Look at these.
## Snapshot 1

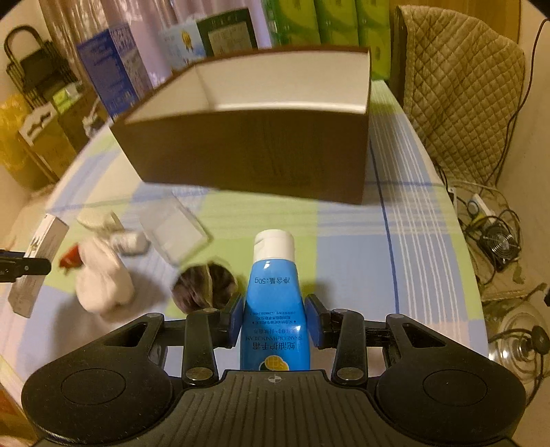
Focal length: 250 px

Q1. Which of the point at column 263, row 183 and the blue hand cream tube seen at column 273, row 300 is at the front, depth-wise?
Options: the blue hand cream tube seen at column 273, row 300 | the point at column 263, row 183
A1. the blue hand cream tube seen at column 273, row 300

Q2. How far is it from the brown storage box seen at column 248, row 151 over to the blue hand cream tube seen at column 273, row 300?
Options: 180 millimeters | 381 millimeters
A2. 180 millimeters

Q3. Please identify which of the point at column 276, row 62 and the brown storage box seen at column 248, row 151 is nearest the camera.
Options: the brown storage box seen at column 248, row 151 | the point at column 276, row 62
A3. the brown storage box seen at column 248, row 151

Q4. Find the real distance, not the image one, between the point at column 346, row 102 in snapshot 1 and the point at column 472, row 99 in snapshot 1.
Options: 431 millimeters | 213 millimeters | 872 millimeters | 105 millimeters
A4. 431 millimeters

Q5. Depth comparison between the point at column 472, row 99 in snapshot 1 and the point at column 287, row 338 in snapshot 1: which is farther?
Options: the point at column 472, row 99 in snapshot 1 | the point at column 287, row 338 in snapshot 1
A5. the point at column 472, row 99 in snapshot 1

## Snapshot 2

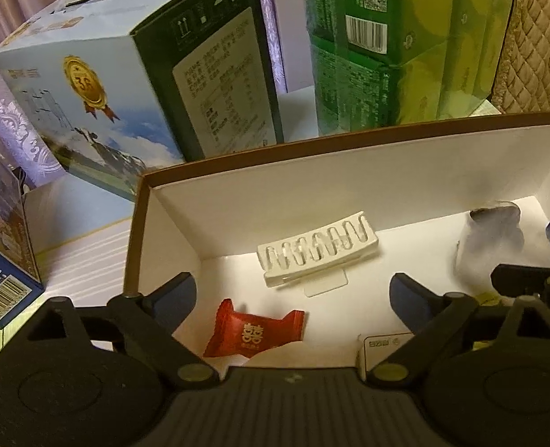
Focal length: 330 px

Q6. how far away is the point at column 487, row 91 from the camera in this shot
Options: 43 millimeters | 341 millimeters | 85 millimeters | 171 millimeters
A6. 341 millimeters

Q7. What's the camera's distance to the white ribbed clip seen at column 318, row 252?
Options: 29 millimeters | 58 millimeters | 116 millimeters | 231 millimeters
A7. 231 millimeters

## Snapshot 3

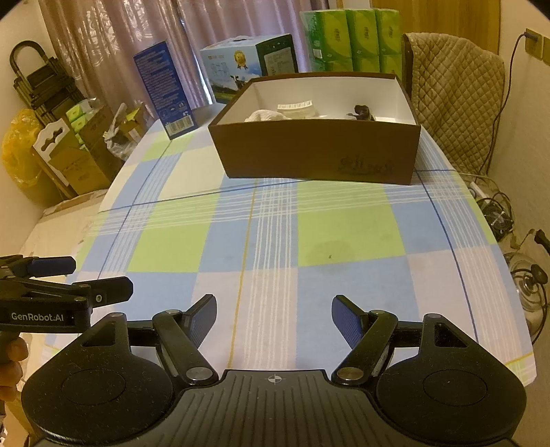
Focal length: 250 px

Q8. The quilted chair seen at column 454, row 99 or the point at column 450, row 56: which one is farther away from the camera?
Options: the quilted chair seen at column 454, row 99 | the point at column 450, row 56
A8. the quilted chair seen at column 454, row 99

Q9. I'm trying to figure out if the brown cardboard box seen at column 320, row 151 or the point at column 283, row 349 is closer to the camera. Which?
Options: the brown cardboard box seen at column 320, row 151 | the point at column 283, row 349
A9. the point at column 283, row 349

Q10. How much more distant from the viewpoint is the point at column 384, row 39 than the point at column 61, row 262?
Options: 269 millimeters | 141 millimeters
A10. 269 millimeters

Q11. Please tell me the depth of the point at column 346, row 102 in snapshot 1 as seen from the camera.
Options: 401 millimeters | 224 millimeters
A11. 401 millimeters

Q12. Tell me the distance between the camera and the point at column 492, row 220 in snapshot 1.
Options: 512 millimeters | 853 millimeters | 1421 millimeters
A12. 512 millimeters

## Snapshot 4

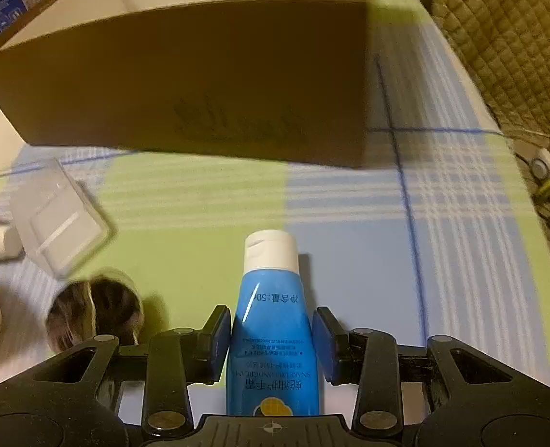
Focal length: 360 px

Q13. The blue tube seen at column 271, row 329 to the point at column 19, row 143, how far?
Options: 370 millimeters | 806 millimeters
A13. 370 millimeters

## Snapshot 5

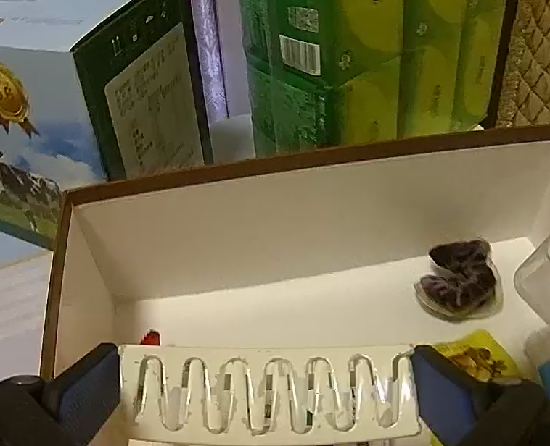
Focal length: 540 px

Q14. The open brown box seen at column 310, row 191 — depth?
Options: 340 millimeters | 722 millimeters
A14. 340 millimeters

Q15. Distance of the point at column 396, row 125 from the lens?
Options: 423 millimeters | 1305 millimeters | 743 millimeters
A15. 423 millimeters

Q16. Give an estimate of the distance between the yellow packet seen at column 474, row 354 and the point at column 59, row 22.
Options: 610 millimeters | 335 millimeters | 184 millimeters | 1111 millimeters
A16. 335 millimeters

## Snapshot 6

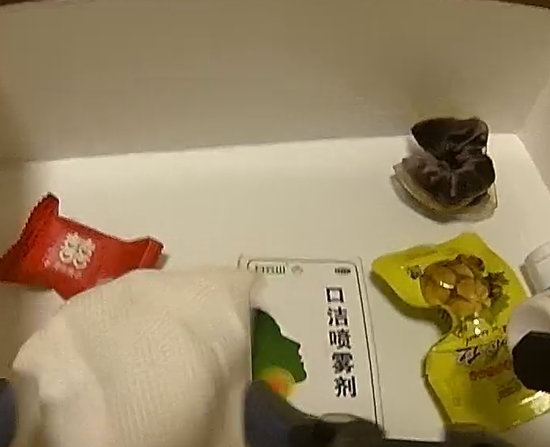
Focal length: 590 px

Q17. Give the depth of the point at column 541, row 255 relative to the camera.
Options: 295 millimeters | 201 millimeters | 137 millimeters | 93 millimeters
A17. 295 millimeters

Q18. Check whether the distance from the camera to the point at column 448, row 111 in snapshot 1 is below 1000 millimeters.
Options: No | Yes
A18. Yes

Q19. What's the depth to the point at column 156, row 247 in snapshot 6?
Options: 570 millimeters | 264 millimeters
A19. 264 millimeters

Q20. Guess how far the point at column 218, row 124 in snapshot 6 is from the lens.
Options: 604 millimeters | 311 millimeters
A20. 311 millimeters

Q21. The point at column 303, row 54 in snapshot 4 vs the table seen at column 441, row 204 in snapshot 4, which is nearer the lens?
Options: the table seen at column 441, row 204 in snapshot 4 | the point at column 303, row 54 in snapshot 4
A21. the point at column 303, row 54 in snapshot 4

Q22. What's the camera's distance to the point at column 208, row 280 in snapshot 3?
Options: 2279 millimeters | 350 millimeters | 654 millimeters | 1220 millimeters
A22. 350 millimeters

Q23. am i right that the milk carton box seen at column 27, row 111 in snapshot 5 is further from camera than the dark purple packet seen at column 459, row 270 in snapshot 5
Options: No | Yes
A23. No

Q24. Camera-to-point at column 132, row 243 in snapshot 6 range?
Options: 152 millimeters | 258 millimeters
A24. 258 millimeters

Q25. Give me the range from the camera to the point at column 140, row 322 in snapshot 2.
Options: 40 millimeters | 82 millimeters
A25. 82 millimeters

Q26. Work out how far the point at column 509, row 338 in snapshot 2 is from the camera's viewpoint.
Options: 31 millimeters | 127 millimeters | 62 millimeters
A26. 62 millimeters

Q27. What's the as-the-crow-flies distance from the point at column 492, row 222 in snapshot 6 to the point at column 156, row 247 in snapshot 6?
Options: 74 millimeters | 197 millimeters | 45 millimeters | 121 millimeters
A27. 197 millimeters

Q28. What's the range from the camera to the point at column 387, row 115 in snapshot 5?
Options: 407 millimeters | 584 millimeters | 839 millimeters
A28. 407 millimeters

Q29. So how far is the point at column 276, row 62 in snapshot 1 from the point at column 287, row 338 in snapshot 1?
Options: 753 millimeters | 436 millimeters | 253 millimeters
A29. 436 millimeters

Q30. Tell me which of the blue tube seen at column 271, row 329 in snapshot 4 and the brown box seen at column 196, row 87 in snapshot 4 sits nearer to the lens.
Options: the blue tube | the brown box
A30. the blue tube

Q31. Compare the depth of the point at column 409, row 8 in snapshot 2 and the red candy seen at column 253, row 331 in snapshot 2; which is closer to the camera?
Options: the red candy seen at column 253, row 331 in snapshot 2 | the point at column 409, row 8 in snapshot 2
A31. the point at column 409, row 8 in snapshot 2

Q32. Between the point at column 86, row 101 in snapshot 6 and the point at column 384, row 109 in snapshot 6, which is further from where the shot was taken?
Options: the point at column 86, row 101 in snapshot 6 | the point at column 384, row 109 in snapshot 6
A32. the point at column 384, row 109 in snapshot 6

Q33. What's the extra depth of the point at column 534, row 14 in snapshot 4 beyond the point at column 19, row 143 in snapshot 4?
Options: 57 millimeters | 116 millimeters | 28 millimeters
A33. 116 millimeters

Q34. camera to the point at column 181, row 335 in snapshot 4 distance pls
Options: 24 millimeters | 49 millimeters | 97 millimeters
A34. 97 millimeters

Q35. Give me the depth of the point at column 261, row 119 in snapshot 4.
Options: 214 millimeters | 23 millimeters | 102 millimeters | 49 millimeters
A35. 214 millimeters

